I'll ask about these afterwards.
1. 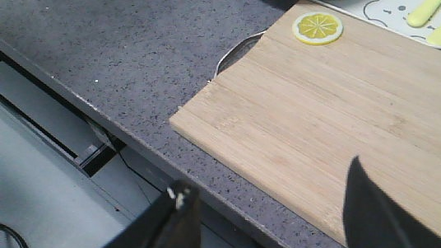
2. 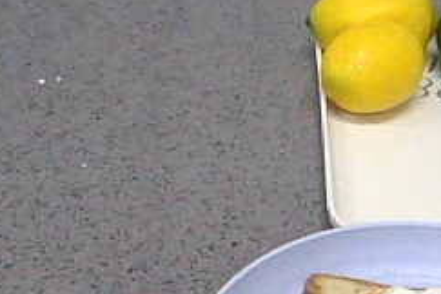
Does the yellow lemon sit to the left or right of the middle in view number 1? right
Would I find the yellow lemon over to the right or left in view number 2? right
